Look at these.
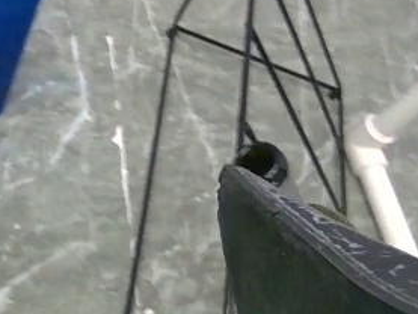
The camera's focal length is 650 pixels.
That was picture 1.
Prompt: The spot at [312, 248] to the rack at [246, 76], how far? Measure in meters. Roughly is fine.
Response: 0.61 meters.

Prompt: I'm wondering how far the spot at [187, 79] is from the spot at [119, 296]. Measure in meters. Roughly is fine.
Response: 0.25 meters.

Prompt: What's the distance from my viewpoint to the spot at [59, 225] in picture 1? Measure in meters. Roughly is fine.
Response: 0.54 meters.

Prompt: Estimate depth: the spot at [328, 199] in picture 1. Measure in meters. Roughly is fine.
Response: 0.69 meters.

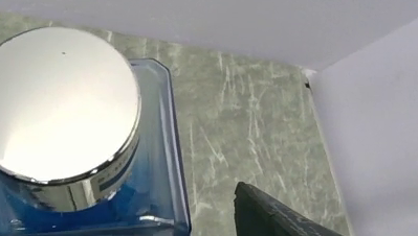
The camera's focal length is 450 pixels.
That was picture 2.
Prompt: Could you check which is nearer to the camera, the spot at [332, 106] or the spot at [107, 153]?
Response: The spot at [107, 153].

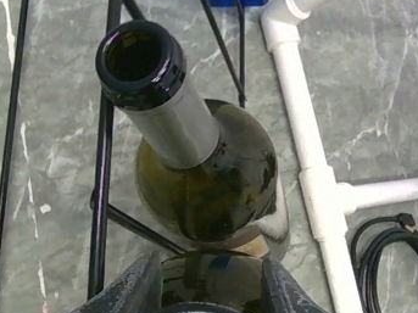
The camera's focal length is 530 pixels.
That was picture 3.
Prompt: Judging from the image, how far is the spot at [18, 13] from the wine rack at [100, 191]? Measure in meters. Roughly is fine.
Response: 0.28 meters.

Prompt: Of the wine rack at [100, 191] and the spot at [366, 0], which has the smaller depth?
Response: The wine rack at [100, 191].

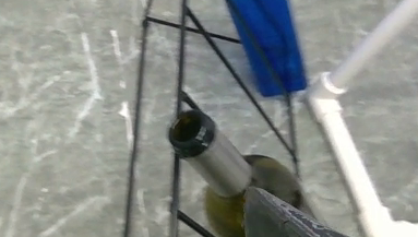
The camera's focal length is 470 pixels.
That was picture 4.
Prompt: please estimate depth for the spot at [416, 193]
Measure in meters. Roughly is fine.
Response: 0.64 meters.

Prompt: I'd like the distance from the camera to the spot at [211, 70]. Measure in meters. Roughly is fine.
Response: 0.63 meters.

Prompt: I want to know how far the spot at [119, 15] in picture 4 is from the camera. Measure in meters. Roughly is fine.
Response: 0.62 meters.

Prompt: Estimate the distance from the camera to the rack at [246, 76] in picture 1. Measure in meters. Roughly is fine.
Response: 0.71 meters.

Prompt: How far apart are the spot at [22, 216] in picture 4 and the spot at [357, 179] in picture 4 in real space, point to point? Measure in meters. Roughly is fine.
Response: 0.38 meters.

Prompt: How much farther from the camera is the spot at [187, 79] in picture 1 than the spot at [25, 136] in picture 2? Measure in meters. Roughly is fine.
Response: 0.61 meters.

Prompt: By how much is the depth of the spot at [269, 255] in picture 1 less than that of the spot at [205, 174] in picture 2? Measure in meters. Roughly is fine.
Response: 0.37 meters.

